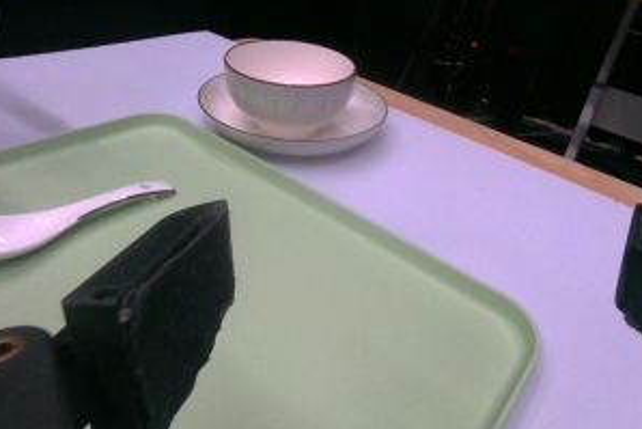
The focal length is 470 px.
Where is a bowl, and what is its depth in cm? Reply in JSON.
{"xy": [298, 65], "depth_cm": 45.9}
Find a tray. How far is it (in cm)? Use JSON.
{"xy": [373, 356], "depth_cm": 25.0}
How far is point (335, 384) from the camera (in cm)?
23.3
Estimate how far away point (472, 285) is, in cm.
29.7
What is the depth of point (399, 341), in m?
0.262
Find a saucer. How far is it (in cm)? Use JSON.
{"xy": [358, 121], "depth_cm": 45.5}
